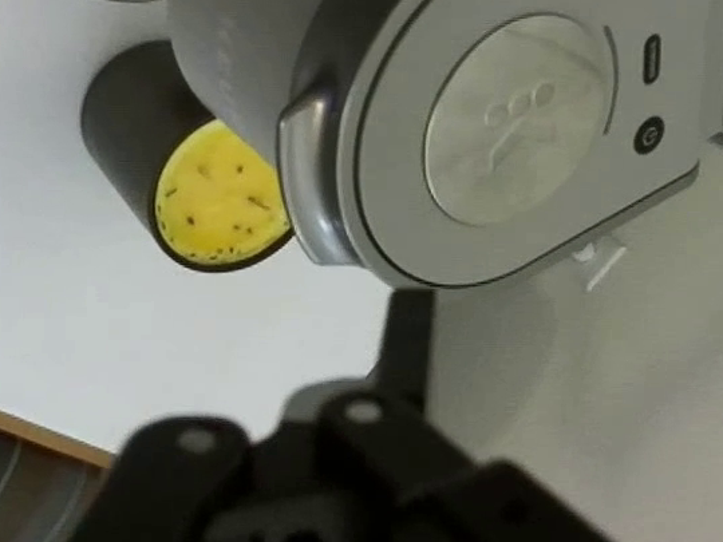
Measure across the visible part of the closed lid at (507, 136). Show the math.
True size: about 6.2 cm
Opposite edges: (457, 220), (575, 24)
Apparent size = sqrt((575 - 457)^2 + (220 - 24)^2) = 229 px
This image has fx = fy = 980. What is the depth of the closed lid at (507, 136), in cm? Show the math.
Distance = focal length * true size / apparent size = 980 * 6.2 / 229 = 26.5 cm
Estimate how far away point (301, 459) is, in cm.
11.7
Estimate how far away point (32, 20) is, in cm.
48.0
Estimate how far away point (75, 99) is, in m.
0.512
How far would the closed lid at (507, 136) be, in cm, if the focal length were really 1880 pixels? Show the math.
Distance = focal length * true size / apparent size = 1880 * 6.2 / 229 = 50.9 cm
